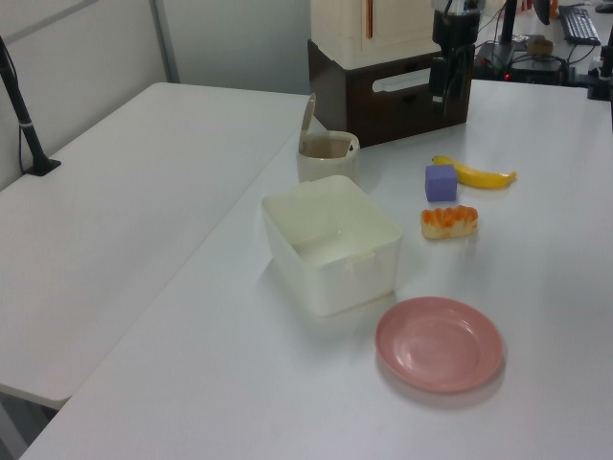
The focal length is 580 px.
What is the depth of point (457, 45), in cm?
96.4
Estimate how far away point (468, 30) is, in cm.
95.1
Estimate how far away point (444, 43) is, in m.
0.968
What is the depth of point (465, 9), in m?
0.924
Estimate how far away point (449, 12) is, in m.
0.945
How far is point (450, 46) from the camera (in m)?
0.966
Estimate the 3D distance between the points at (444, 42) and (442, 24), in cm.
2.9
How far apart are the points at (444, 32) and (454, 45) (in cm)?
2.7
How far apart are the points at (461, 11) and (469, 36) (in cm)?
5.0
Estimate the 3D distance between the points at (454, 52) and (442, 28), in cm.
4.6
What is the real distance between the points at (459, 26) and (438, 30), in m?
0.036
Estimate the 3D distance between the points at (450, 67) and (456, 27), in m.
0.068
